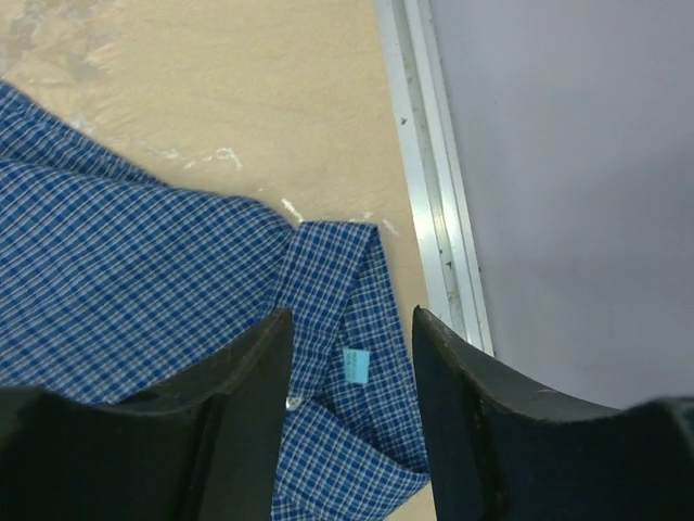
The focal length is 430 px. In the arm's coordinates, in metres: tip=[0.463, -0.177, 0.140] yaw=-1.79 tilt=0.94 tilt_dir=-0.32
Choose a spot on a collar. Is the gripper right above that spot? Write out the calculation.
Collar: pixel (334, 272)
Going straight down, the gripper lands at: (329, 307)
Offset right in the picture ≈ 0.003 m
Offset up in the picture ≈ 0.020 m
Picture right, in the arm's axes = (cos(yaw), sin(yaw)) = (cos(-1.79), sin(-1.79)) = (-0.217, -0.976)
Picture up, in the arm's axes = (-sin(yaw), cos(yaw)) = (0.976, -0.217)
Move = offset right * picture right + offset up * picture up = 0.003 * (-0.217, -0.976) + 0.020 * (0.976, -0.217) = (0.019, -0.007) m
Target = tip + move = (0.463, -0.177) + (0.019, -0.007) = (0.482, -0.184) m
Distance to move = sqrt(0.019^2 + (-0.007)^2) = 0.02025 m
Lined up (within 0.02 m)? 0.02025 >= 0.02, so no
